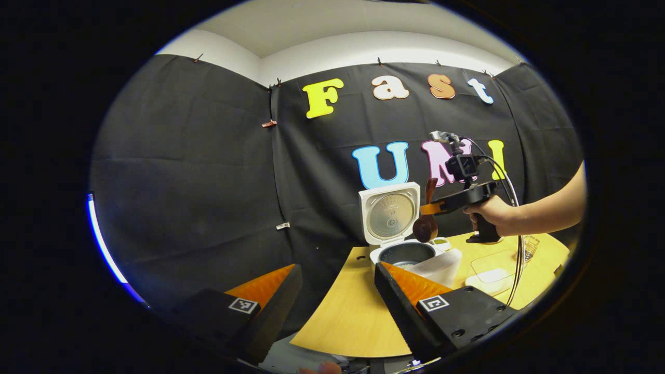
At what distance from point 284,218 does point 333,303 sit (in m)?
0.69

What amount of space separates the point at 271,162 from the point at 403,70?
1166 millimetres

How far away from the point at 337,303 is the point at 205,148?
897mm

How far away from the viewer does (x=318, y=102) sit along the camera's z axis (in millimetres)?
959

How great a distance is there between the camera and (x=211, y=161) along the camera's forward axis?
61.5cm

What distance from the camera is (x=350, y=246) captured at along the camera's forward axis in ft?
3.31

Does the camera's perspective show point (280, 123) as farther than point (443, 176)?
Yes

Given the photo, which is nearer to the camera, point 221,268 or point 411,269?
point 411,269

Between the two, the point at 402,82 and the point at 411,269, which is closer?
the point at 411,269

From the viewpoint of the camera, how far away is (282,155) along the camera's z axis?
104.2cm

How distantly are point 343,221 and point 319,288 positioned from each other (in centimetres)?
68.3

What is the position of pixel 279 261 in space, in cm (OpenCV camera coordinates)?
(-32.1, 48.7, 88.8)

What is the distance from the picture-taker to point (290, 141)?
1.03m

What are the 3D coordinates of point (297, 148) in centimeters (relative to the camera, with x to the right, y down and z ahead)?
(-22.5, -30.2, 102.5)

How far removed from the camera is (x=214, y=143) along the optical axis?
632mm

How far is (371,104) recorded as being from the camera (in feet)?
2.90

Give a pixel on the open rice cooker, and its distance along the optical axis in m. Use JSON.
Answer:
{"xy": [398, 239], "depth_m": 0.600}

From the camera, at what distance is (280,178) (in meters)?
1.03
